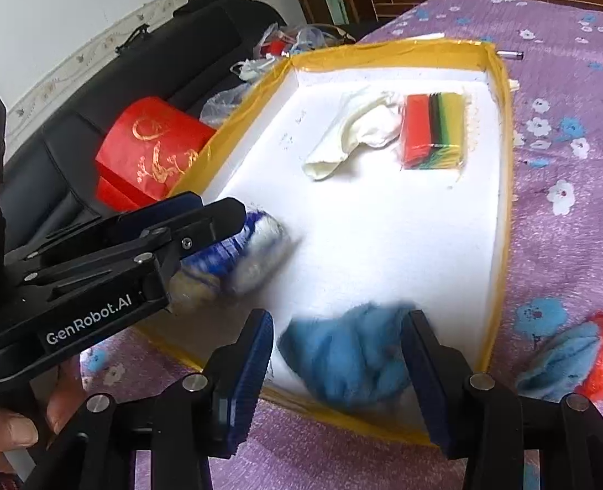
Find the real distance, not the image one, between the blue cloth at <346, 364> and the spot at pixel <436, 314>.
6.6 centimeters

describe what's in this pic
A black gripper is over a shallow white box with taped edges, holding crumpled cloths and a small multicolored bundle, on a floral purple cloth next to a black sofa.

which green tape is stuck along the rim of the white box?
The tape on the rim is yellow, not green

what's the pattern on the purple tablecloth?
Small flowers, white and blue

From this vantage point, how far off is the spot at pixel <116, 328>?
9.6 centimeters

